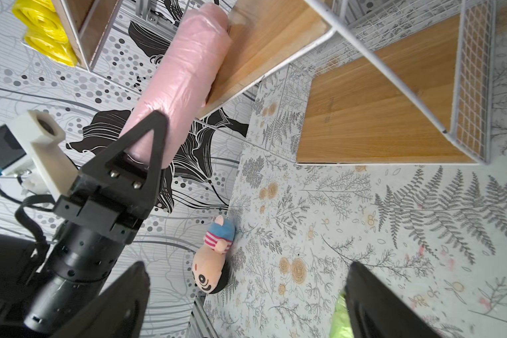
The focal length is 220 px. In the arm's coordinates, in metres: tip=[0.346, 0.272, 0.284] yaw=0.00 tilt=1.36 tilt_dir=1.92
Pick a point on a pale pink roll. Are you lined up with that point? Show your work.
Pale pink roll: at (178, 90)
Going straight down, the gripper lands at: (493, 318)
Error right in the picture ≈ -0.069 m
Error up in the picture ≈ 0.165 m
Picture right, in the arm's axes = (cos(yaw), sin(yaw)) = (cos(0.00), sin(0.00)) = (1.000, 0.000)
Picture up, in the arm's axes = (-sin(yaw), cos(yaw)) = (0.000, 1.000)
Move = error right × picture right + error up × picture up = -0.069 × (1.000, 0.000) + 0.165 × (0.000, 1.000) = (-0.069, 0.165) m
Target = tip + move = (0.346, 0.272) + (-0.069, 0.165) = (0.277, 0.437) m
Distance to move = √((-0.069)² + 0.165²) = 0.179 m
Lined up (within 0.02 m)? 0.179 ≥ 0.02, so no
